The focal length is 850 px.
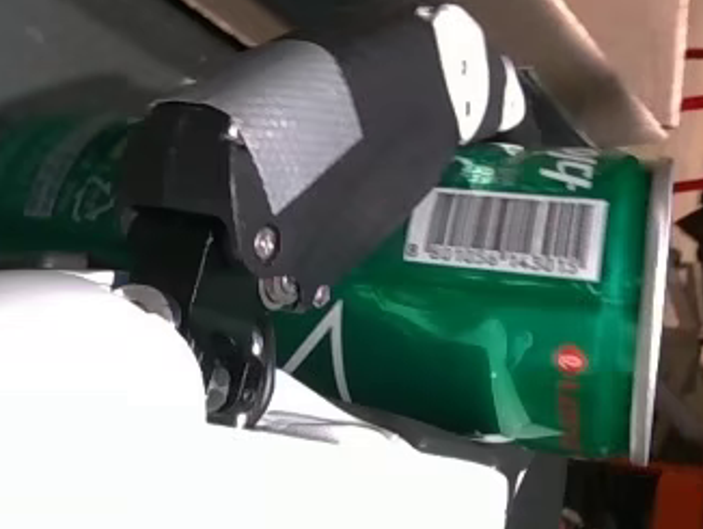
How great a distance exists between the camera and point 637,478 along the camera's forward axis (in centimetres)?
144.5

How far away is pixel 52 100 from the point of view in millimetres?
196

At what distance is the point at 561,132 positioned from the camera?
24.1 centimetres

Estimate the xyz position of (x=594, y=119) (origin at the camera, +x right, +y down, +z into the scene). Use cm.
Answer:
(7.0, -4.1, 23.7)

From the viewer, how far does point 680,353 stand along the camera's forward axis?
225.5 cm

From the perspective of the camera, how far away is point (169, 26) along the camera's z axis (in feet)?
0.720

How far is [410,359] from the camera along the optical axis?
13.3cm

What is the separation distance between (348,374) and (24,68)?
0.108m

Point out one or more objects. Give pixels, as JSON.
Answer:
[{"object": "can", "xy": [533, 318]}]

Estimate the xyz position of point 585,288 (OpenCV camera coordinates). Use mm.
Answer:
(35, 3, 125)

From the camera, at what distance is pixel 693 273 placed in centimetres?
242.2

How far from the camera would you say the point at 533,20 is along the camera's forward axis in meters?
0.193
